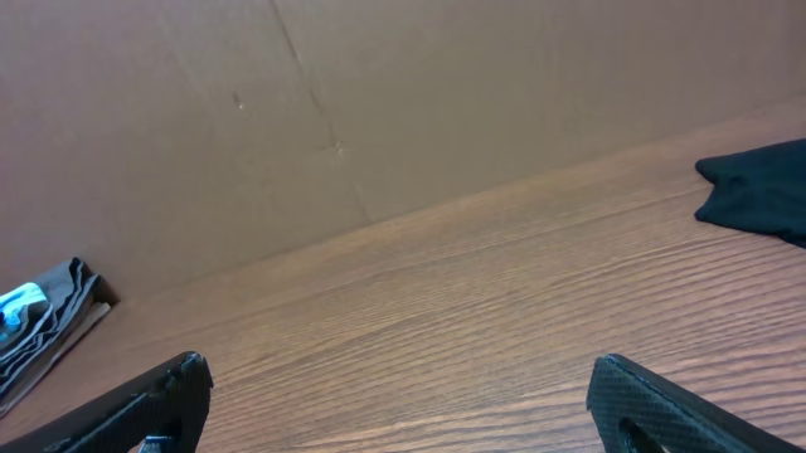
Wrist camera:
I'd like the distance from the camera to the fabric located at (757, 200). Round it.
about 38 cm
How far do I need to slide sideways to line up with the fabric located at (757, 200)? Round it.
33 cm to the right
